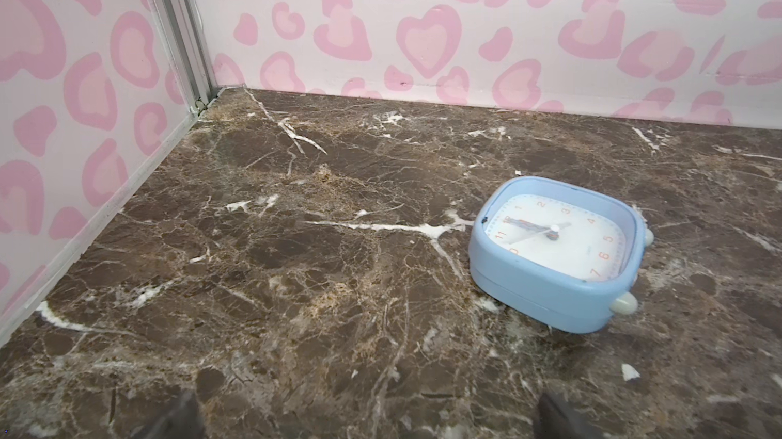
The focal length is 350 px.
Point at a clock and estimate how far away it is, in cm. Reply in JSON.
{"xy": [561, 241], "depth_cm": 22.2}
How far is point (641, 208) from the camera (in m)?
0.292
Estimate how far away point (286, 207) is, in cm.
29.0
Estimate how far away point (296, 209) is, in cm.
28.9
